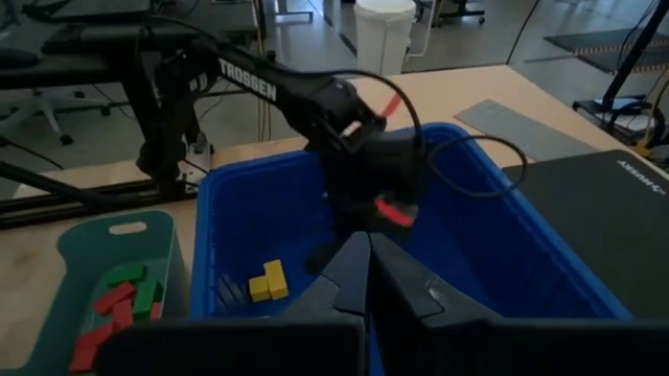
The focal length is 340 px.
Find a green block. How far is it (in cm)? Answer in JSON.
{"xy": [131, 273], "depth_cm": 61.2}
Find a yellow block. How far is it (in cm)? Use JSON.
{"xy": [275, 276], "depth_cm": 58.3}
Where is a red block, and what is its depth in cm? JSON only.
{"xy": [123, 291], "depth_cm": 57.8}
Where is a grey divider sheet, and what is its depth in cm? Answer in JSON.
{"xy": [545, 142], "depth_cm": 90.9}
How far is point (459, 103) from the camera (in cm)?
106.1
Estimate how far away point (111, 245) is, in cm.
60.2
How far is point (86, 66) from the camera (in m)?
0.912
